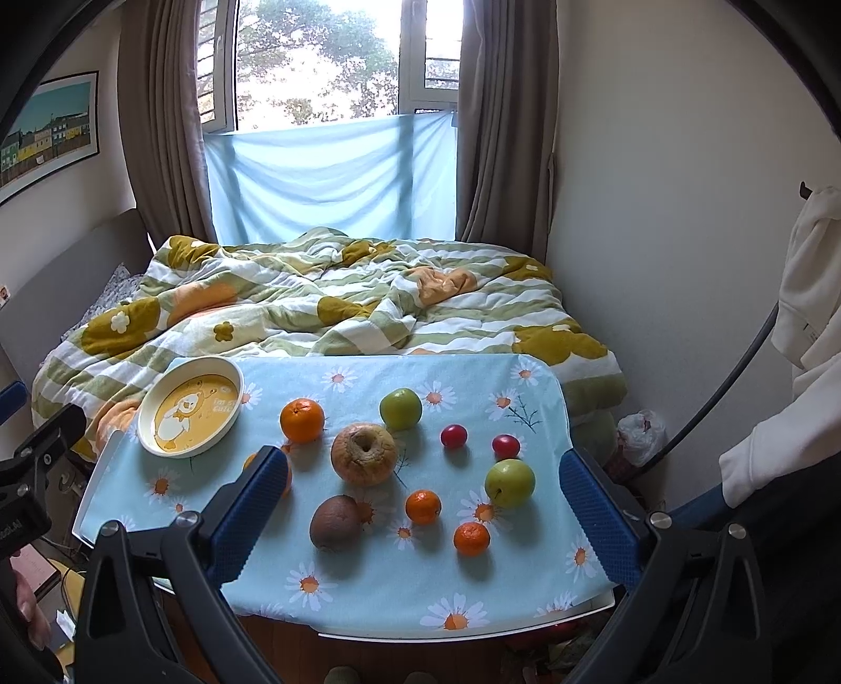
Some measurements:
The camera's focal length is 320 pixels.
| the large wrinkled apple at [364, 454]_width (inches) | 2.7 |
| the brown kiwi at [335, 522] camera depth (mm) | 278 |
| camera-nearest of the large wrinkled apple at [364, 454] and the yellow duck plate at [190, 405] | large wrinkled apple |
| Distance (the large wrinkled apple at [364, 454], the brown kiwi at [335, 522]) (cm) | 7.8 |
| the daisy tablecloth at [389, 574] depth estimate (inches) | 10.6 |
